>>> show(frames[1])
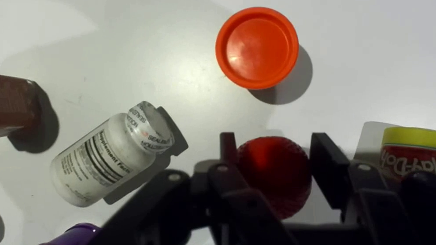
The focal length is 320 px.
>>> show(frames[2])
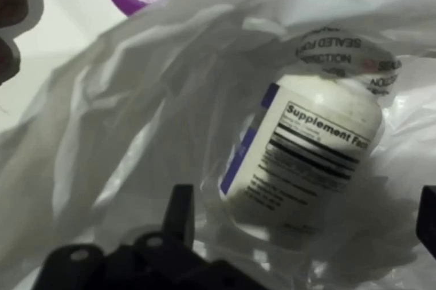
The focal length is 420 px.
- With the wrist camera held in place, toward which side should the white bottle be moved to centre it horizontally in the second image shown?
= left
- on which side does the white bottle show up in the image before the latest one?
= left
